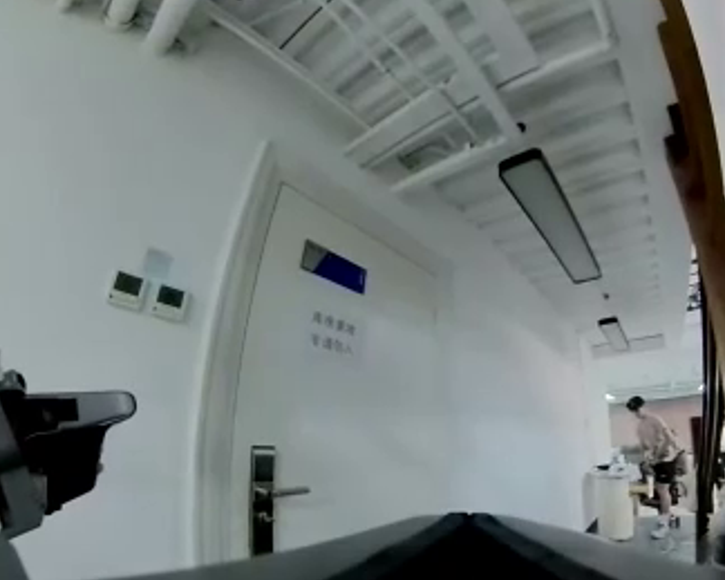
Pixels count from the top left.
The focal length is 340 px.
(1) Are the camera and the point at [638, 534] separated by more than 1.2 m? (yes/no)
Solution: yes
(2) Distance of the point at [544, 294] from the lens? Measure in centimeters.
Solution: about 278.6 cm
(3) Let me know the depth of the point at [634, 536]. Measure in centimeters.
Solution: about 203.7 cm
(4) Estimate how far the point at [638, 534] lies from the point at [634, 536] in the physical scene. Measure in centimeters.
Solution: about 9.4 cm
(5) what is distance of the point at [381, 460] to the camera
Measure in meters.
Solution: about 1.171 m
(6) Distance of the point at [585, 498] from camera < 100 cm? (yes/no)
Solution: no
